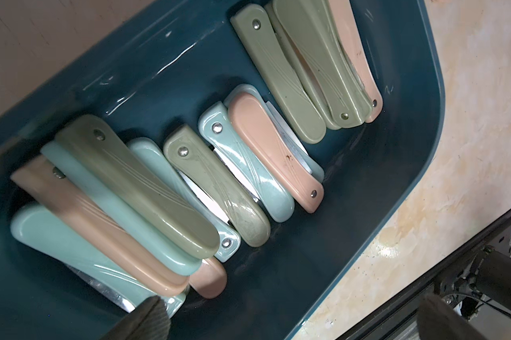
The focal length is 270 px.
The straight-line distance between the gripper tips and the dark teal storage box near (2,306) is 4 inches.
